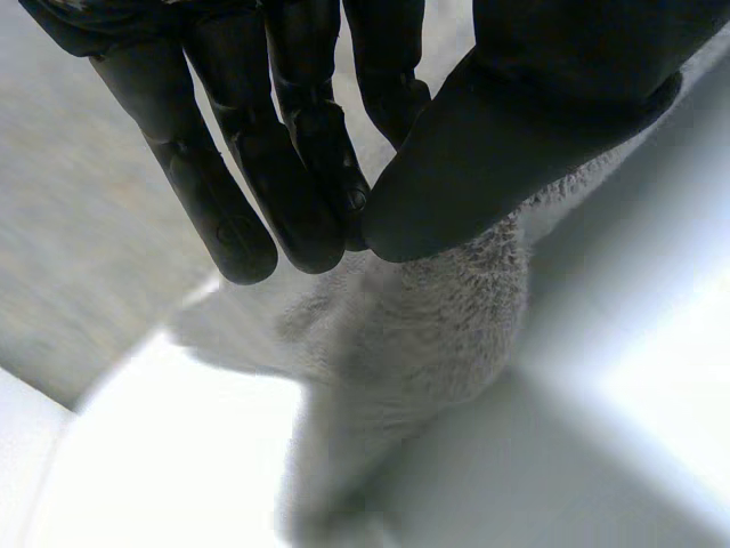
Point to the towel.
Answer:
[422, 331]

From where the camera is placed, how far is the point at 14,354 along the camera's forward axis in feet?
1.833

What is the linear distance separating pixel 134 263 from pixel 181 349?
0.553 ft

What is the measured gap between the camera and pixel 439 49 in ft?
2.227

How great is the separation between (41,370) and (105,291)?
0.130 m

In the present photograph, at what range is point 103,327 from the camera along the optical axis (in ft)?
1.939

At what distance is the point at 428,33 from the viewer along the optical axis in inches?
26.23

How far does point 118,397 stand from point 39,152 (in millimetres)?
300

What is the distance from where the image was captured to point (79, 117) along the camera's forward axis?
1.719ft

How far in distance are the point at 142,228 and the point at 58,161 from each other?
0.117 metres

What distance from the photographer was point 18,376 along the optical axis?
0.565m

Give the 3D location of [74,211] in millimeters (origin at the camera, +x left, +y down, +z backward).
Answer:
(359, -81, -547)

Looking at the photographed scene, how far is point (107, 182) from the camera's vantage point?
552mm

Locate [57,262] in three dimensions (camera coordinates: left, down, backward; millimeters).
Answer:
(384, -20, -552)

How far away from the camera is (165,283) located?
1.994 feet
